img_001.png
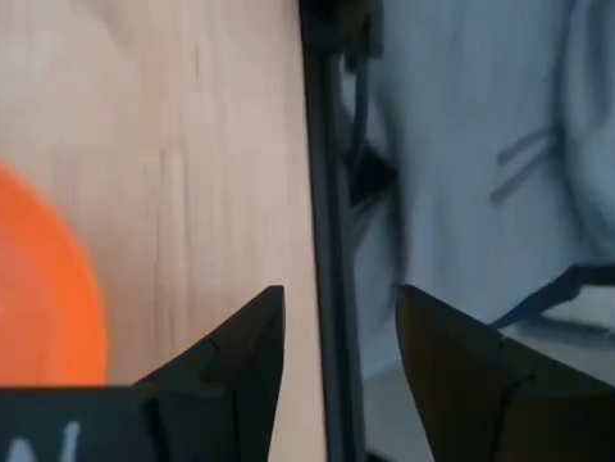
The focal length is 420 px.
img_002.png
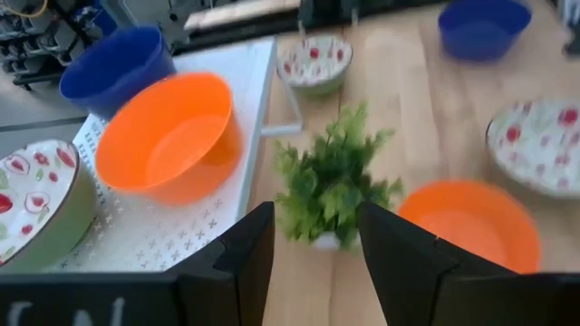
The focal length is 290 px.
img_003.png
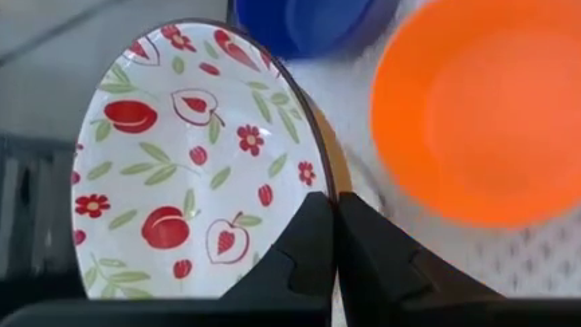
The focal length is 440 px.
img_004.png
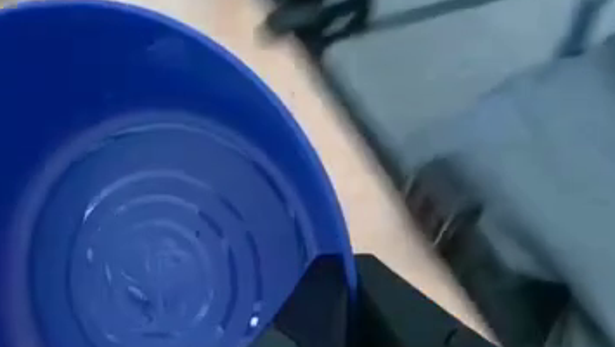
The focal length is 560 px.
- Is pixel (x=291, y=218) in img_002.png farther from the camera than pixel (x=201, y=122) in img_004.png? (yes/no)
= Yes.
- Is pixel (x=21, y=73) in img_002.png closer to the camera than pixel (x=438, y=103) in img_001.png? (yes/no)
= No.
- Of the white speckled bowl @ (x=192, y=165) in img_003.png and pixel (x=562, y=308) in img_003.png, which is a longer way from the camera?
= white speckled bowl @ (x=192, y=165) in img_003.png
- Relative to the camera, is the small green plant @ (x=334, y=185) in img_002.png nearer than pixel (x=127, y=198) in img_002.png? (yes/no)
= Yes.
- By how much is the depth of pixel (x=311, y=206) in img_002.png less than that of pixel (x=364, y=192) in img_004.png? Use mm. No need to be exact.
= 180
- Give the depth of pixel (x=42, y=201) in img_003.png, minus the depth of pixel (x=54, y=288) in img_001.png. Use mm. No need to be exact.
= 2541
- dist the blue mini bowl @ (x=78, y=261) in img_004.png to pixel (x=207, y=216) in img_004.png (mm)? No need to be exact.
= 36
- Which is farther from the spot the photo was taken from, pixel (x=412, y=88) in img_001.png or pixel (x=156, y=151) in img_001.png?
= pixel (x=412, y=88) in img_001.png
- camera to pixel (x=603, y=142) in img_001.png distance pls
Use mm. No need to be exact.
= 468
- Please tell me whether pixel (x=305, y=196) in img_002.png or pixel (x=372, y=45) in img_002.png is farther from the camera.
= pixel (x=372, y=45) in img_002.png
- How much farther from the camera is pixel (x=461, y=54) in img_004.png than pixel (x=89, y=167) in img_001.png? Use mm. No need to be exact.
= 1436
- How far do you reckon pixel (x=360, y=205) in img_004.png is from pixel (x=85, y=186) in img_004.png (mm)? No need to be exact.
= 290
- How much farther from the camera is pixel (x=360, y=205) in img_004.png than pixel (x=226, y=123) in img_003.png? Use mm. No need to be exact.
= 258
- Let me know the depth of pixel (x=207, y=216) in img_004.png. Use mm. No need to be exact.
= 138
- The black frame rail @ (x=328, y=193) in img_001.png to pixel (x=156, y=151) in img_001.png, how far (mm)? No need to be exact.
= 80
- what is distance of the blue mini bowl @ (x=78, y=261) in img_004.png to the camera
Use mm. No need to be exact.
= 142
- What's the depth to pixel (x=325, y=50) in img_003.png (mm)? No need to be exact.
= 272
